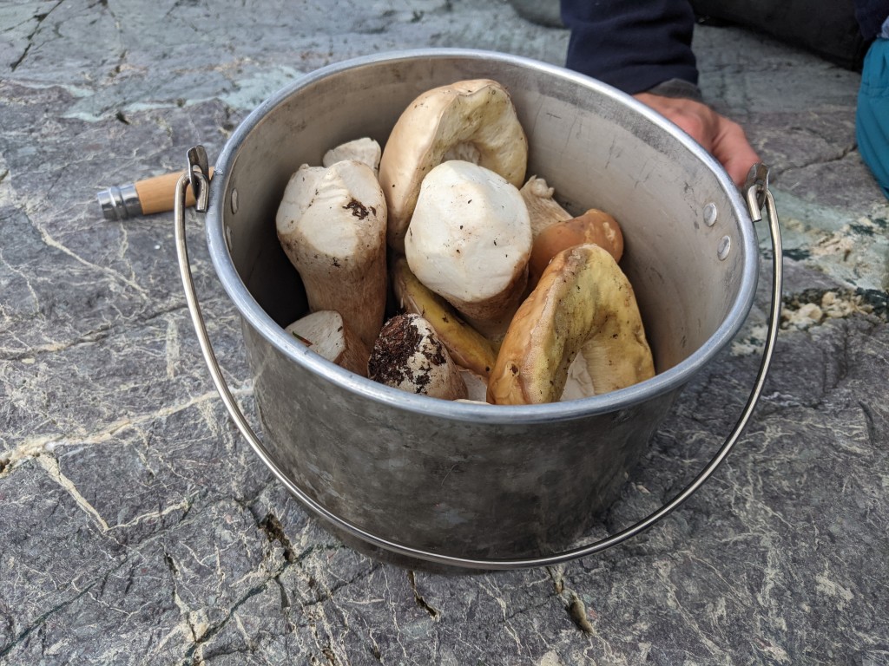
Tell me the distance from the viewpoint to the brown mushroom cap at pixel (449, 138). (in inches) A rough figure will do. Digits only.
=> 18
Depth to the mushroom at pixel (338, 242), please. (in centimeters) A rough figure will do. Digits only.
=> 42
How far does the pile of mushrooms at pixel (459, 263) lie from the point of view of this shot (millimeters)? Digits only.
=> 416
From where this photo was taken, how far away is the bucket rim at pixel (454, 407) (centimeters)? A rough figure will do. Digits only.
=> 33
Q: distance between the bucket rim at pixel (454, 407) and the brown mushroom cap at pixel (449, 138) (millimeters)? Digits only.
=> 160
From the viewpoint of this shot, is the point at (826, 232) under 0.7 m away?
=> yes
